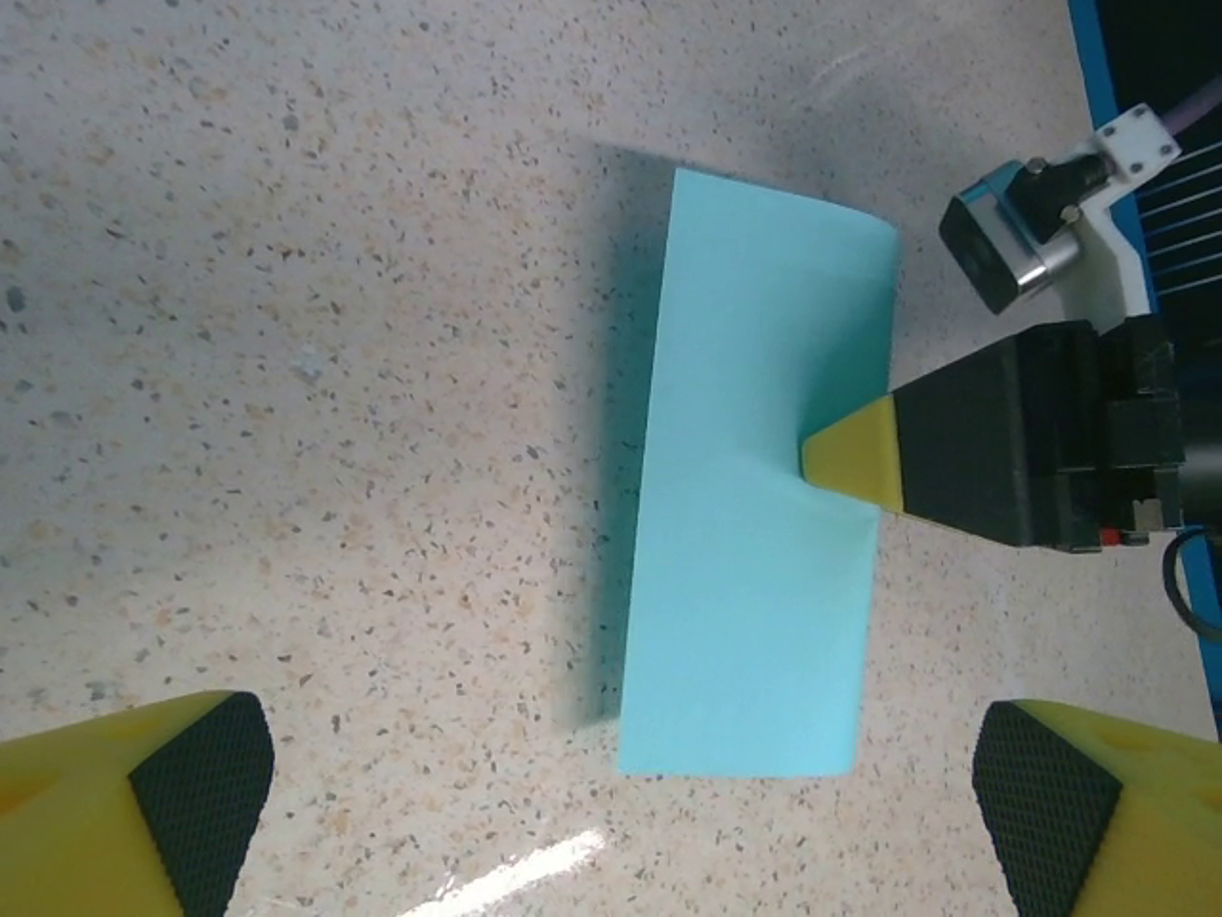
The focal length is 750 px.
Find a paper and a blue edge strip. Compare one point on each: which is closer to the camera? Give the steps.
Paper: at (753, 568), depth ~ 24.7 cm
Blue edge strip: at (1100, 96), depth ~ 64.7 cm
Compare the depths: 24.7 < 64.7
Closer to the camera: paper
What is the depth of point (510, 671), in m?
0.224
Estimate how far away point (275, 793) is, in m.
0.182
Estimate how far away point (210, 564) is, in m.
0.181
